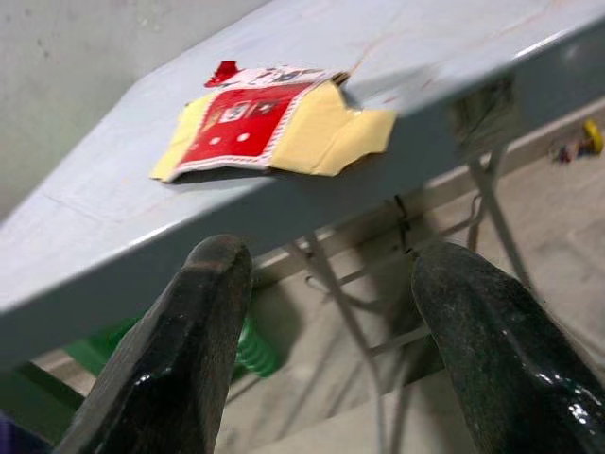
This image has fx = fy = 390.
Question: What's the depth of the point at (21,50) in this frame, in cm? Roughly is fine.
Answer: 84 cm

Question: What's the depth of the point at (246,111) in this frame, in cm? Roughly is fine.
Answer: 24 cm

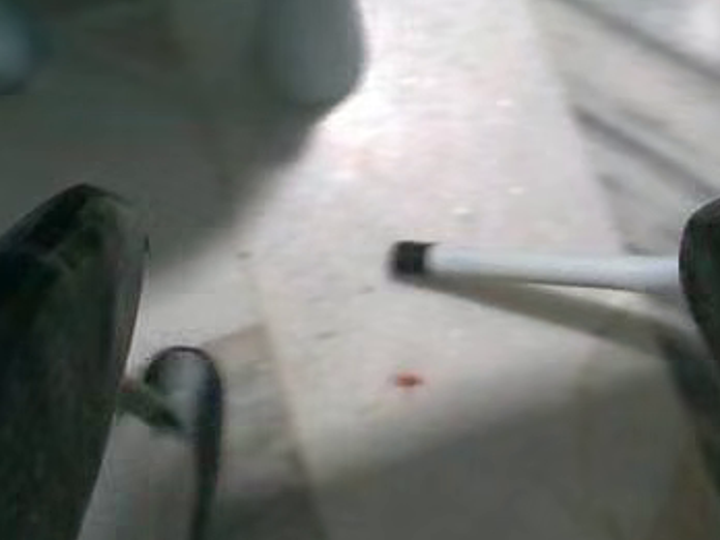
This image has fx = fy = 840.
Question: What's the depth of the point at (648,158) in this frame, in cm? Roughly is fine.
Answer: 68 cm

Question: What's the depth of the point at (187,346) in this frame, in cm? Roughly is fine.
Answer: 64 cm

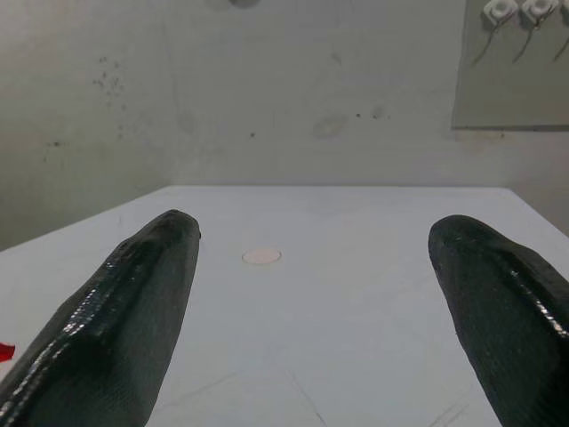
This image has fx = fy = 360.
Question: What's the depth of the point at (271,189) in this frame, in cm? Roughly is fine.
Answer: 84 cm

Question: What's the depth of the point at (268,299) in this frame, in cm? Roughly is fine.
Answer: 35 cm

